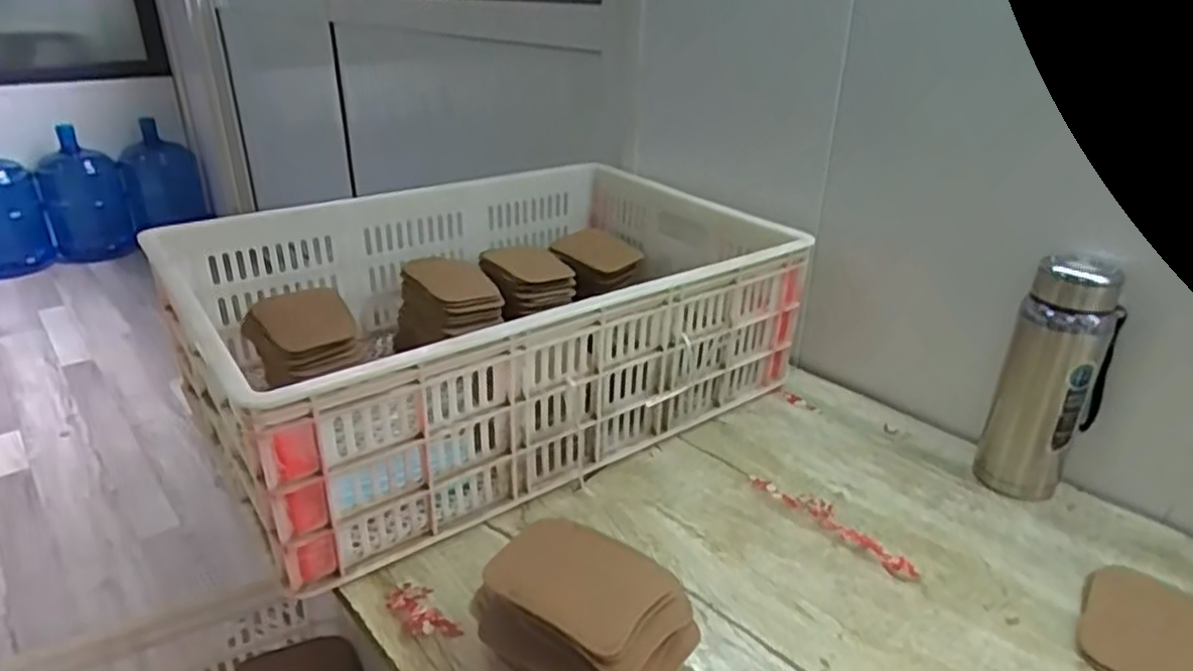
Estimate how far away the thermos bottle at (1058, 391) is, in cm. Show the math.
Opposite edges: (1089, 255), (1015, 499)
True span: about 23.8 cm
Span in pixels = sqrt((1089 - 1015)^2 + (499 - 255)^2) = 255 px
Focal length: about 720 px
Depth = focal length * true span / span in pixels = 720 * 23.8 / 255 = 67.2 cm
